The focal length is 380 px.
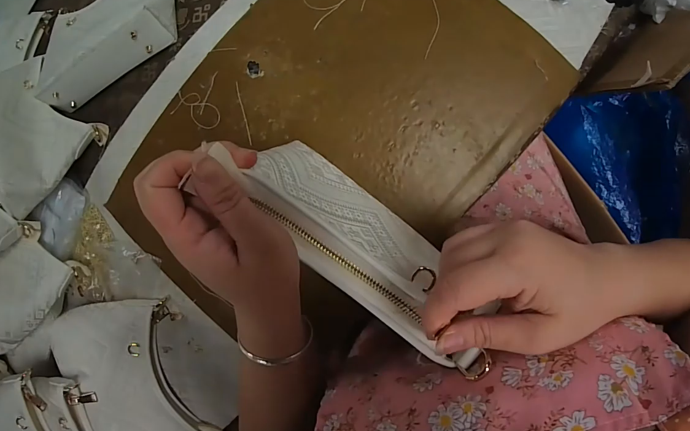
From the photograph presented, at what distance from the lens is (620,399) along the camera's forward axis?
0.135 m

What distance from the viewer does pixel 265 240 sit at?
188 mm

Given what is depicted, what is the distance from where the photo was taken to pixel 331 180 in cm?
29.9

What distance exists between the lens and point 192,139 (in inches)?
14.82

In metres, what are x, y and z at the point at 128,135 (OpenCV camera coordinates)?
(-0.259, -0.090, 0.388)

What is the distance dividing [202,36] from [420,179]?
289 millimetres

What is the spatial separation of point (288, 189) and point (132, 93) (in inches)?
11.66

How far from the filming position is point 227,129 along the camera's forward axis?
0.371 m

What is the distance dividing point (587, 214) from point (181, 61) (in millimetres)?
597

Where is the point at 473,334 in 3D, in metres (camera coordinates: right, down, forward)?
(0.067, 0.065, 0.187)

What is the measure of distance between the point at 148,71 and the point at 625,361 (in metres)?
0.519

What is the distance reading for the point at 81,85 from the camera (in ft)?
1.176

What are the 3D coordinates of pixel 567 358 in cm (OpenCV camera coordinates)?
(12.0, 8.1, 17.1)

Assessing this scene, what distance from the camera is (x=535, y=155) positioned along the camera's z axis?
44.9cm

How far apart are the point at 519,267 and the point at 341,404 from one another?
0.521 ft

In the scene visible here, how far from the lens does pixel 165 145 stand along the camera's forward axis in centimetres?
38.1

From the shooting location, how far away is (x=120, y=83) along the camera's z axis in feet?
1.267
